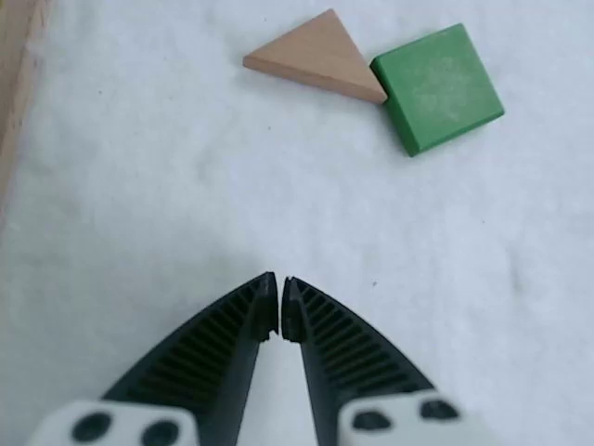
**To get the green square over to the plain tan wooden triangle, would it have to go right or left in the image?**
Left

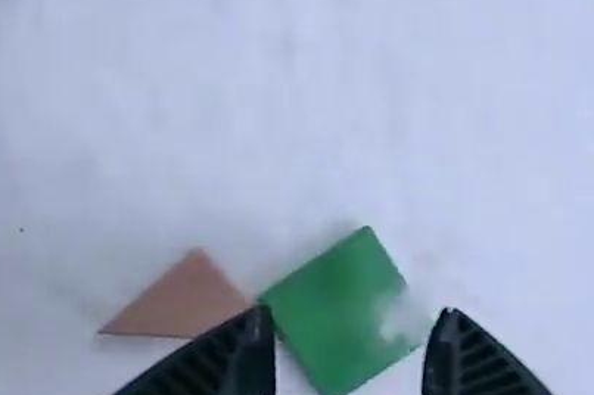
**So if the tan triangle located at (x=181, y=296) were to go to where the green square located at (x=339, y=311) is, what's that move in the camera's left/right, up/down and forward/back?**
Right 4.2 cm, then down 0.4 cm, then forward 0.2 cm

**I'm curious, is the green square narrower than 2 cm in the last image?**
No

